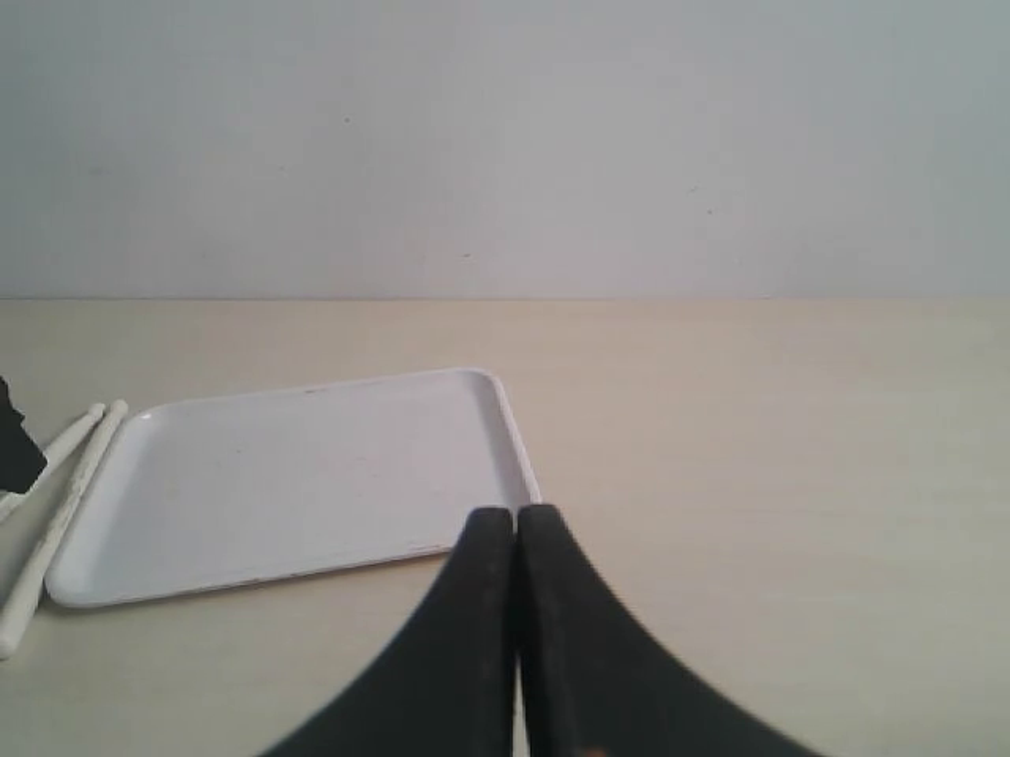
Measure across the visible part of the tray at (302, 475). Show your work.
Real span ~ 26.6 cm
Edge pixels: (78, 514), (521, 446)
Span in the image = sqrt((521 - 78)**2 + (514 - 446)**2) = 448 px
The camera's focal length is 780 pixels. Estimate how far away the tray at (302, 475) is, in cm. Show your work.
Depth = focal length * real span / span in the image = 780 * 26.6 / 448 = 46.3 cm
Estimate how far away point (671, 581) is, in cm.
39.1
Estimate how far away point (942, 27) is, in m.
0.560
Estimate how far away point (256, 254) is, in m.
0.723
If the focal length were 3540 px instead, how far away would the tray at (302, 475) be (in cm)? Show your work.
Depth = focal length * real span / span in the image = 3540 * 26.6 / 448 = 210.2 cm
